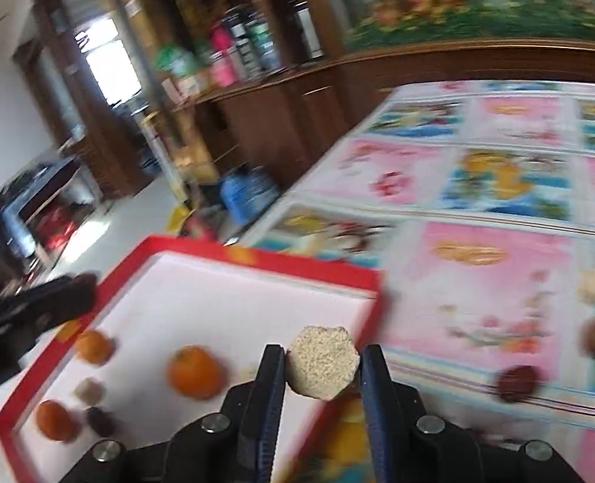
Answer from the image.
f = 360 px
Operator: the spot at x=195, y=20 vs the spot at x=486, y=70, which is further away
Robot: The spot at x=195, y=20
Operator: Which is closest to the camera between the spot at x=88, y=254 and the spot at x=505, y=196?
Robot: The spot at x=505, y=196
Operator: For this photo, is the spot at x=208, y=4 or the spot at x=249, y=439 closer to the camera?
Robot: The spot at x=249, y=439
